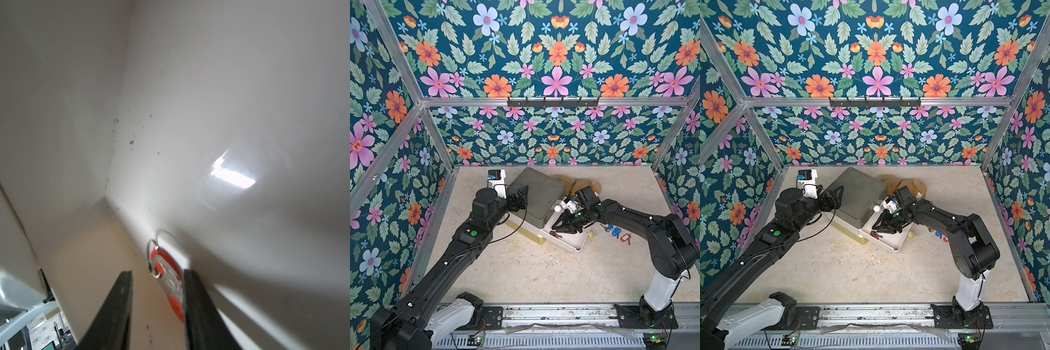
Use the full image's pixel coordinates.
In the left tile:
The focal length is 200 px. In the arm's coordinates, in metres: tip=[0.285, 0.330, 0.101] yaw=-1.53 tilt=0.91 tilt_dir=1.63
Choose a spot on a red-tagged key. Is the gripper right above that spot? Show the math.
Red-tagged key: at (169, 281)
Going straight down, the gripper lands at: (175, 265)
Gap right in the image ≈ -0.004 m
Gap up in the image ≈ -0.016 m
Image right, in the arm's axes = (cos(yaw), sin(yaw)) = (cos(-1.53), sin(-1.53)) = (0.041, -0.999)
Image up, in the arm's axes = (-sin(yaw), cos(yaw)) = (0.999, 0.041)
Move = gap right × image right + gap up × image up = -0.004 × (0.041, -0.999) + (-0.016) × (0.999, 0.041) = (-0.016, 0.003) m
New position = tip + move = (0.285, 0.330) + (-0.016, 0.003) = (0.269, 0.333) m
Length of the move = √((-0.016)² + 0.003²) = 0.016 m
Lined up (within 0.02 m)? 0.016 < 0.02, so yes
